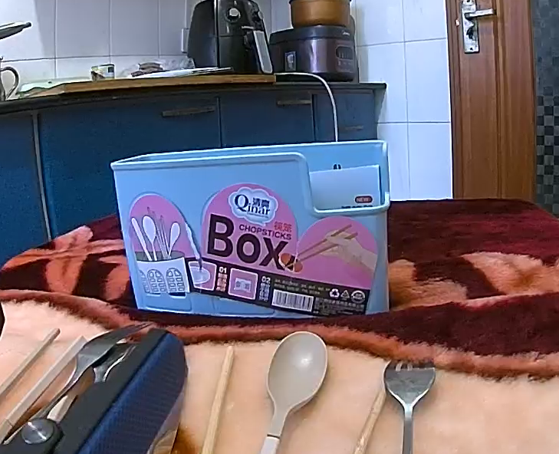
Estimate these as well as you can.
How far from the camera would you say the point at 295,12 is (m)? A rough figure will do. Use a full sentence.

The point at 295,12 appears at a camera distance of 1.54 m.

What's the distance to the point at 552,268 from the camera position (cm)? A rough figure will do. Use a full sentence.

The distance from the camera to the point at 552,268 is 32 cm.

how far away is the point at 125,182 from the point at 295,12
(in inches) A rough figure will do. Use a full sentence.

Between the point at 295,12 and the point at 125,182, the distance is 56 in.

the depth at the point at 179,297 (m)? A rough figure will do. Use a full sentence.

From where the picture was taken, the point at 179,297 is about 0.32 m away.

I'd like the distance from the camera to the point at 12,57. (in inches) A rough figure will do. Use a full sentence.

Seen from the camera, the point at 12,57 lies at a depth of 44 in.

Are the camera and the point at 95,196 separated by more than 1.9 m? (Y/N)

N

